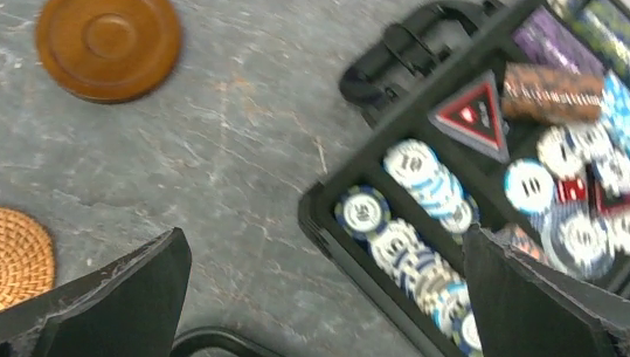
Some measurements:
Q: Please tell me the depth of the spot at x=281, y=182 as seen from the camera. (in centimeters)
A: 40.3 centimetres.
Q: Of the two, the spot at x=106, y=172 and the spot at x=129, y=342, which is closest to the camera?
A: The spot at x=129, y=342.
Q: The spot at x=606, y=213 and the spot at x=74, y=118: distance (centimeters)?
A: 41.1 centimetres.
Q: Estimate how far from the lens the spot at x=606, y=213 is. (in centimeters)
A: 37.1 centimetres.
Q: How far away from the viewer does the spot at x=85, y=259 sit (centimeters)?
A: 37.2 centimetres.
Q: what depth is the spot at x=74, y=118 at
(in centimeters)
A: 39.4 centimetres.
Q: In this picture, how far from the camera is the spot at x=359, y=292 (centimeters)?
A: 38.7 centimetres.
